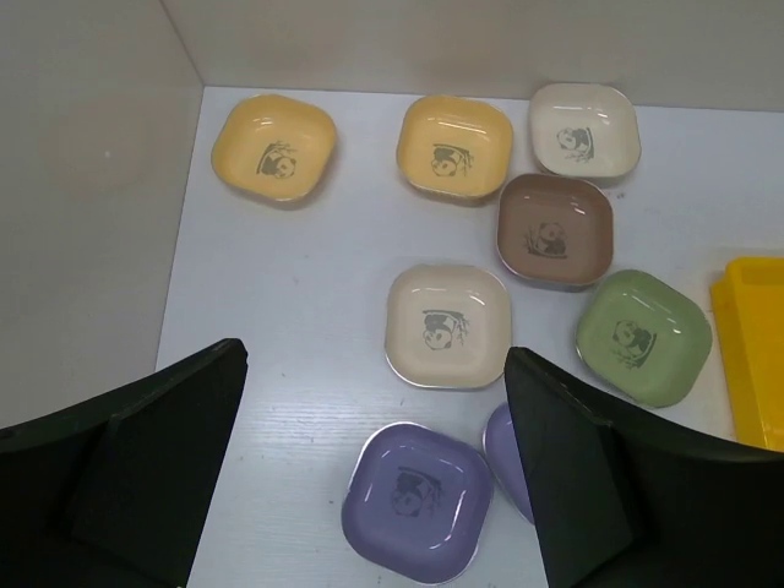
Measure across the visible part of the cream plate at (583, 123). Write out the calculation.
True size ≈ 14.0 cm
Opposite edges: (531, 130), (637, 130)
Size in pixels = 637 - 531 = 106 px
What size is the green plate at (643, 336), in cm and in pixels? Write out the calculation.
True size ≈ 13.6 cm
Opposite edges: (615, 385), (674, 291)
Size in pixels = √((674 - 615)² + (385 - 291)²) = 111 px
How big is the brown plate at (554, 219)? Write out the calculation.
True size ≈ 14.4 cm
Opposite edges: (499, 224), (613, 236)
Size in pixels = √((613 - 499)² + (236 - 224)²) = 115 px
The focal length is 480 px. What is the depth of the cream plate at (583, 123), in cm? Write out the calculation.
Depth = focal length · true size / size in pixels = 480 · 14.0 / 106 = 63.4 cm
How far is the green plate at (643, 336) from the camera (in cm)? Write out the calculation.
Depth = focal length · true size / size in pixels = 480 · 13.6 / 111 = 58.8 cm
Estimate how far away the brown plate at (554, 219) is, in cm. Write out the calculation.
Depth = focal length · true size / size in pixels = 480 · 14.4 / 115 = 60.1 cm
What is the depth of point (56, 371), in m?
0.396
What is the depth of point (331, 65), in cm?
62.8
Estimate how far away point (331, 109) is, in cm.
66.3
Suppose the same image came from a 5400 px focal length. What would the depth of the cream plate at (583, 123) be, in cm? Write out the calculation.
Depth = focal length · true size / size in pixels = 5400 · 14.0 / 106 = 713.2 cm
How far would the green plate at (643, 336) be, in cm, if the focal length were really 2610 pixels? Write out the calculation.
Depth = focal length · true size / size in pixels = 2610 · 13.6 / 111 = 319.8 cm
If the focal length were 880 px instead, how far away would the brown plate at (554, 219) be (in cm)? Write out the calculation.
Depth = focal length · true size / size in pixels = 880 · 14.4 / 115 = 110.2 cm
